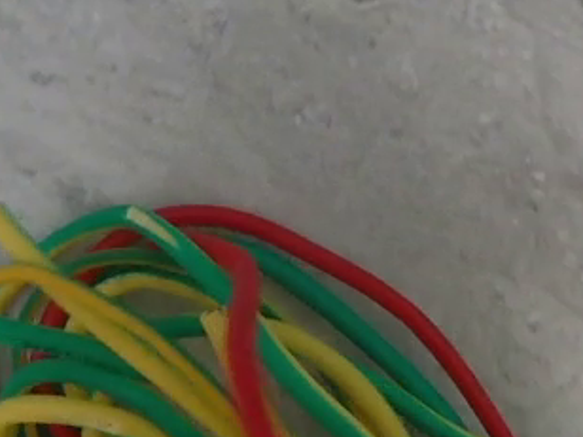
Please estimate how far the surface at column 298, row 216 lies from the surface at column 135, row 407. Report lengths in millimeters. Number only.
31

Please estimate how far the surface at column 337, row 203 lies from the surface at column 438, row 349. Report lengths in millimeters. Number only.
24

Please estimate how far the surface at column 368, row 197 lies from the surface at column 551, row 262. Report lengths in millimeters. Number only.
27

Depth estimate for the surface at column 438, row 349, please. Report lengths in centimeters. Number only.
9.8

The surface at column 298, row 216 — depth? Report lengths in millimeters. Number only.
96

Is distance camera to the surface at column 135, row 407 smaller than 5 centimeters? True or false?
false

